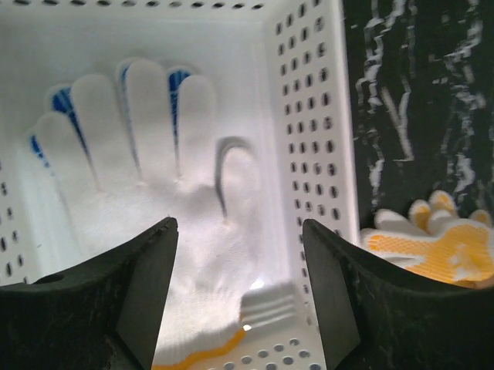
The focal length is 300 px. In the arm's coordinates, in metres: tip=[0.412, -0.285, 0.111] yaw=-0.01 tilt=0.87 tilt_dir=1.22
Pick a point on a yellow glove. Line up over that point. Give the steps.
Yellow glove: pixel (446, 248)
Where the gripper would land: (204, 207)
Gap right in the image: about 0.254 m
Gap up in the image: about -0.053 m
Image right, in the arm's axes = (cos(yaw), sin(yaw)) = (cos(-0.01), sin(-0.01)) = (1.000, -0.010)
Image up, in the arm's axes = (-sin(yaw), cos(yaw)) = (0.010, 1.000)
Move = gap right * image right + gap up * image up = 0.254 * (1.000, -0.010) + (-0.053) * (0.010, 1.000) = (0.253, -0.056) m
Target = tip + move = (0.412, -0.285) + (0.253, -0.056) = (0.665, -0.341) m
Distance to move = sqrt(0.253^2 + (-0.056)^2) = 0.259 m
Lined up to begin with (within 0.02 m)? 0.259 >= 0.02, so no
